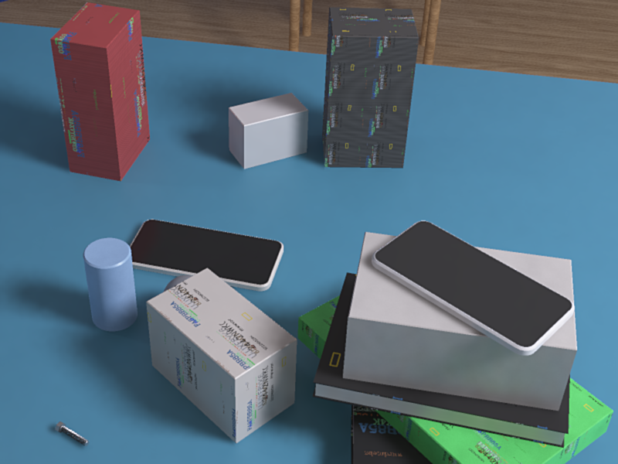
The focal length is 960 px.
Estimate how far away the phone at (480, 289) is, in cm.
77.2
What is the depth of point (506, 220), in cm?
104.1
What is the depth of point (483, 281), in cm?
73.7
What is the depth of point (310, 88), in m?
1.242
